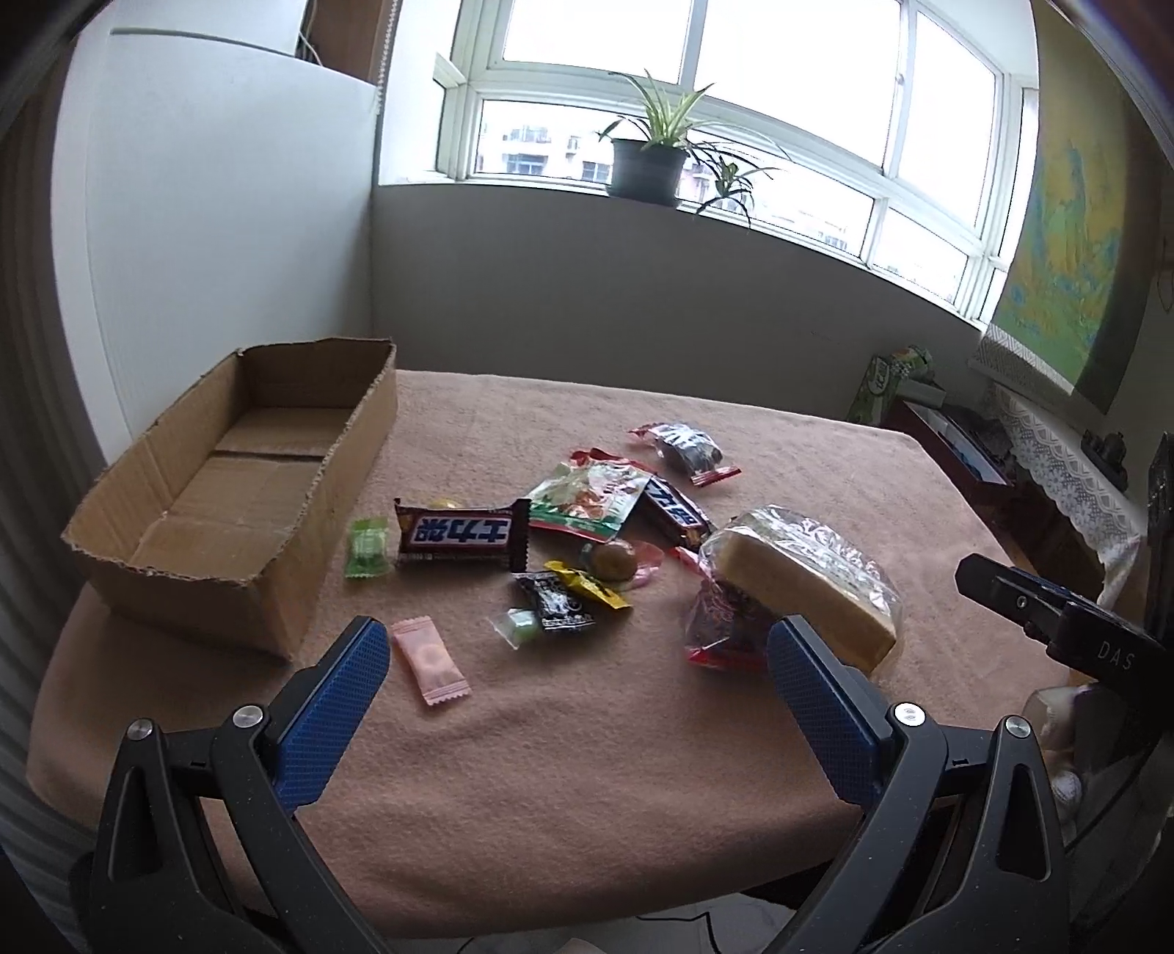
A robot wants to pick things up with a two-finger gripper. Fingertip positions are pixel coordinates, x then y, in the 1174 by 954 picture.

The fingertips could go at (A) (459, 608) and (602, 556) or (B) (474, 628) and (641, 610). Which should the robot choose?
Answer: B

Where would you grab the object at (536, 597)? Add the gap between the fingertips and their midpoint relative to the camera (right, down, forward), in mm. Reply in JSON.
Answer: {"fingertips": [[547, 553], [569, 661]], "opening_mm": 71, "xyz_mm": [-11, 60, 229]}

